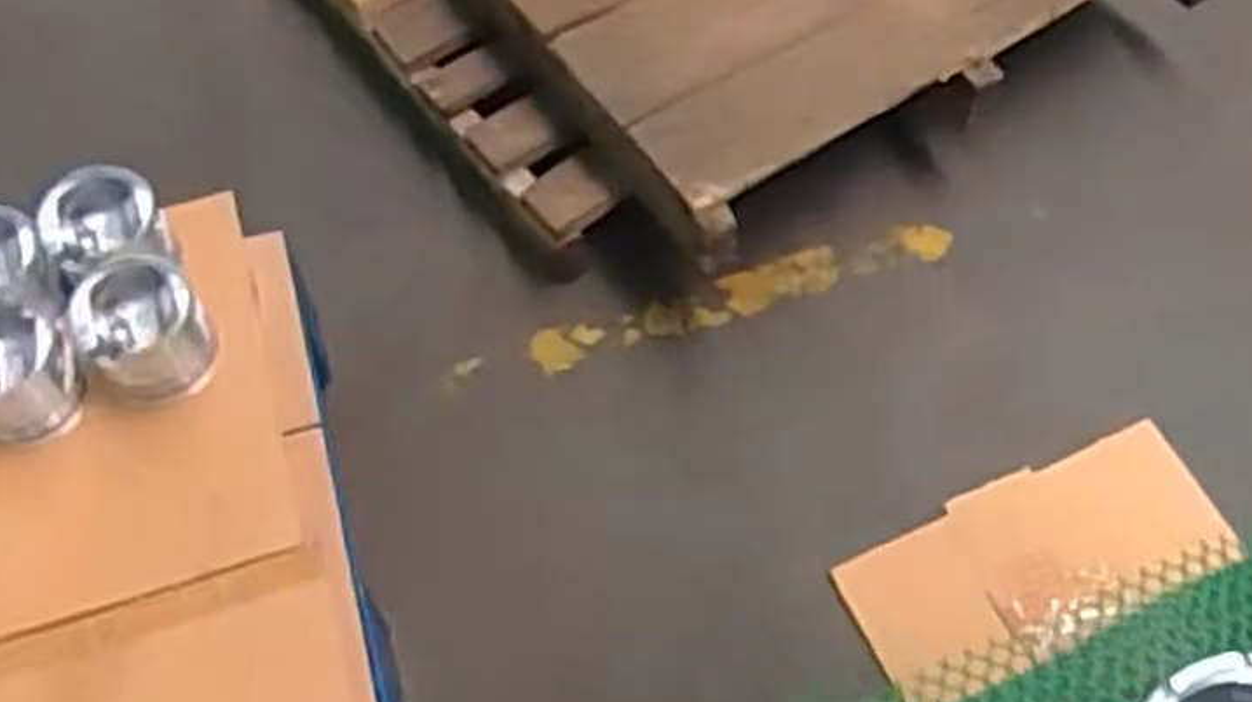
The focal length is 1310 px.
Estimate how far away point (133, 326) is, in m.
1.201
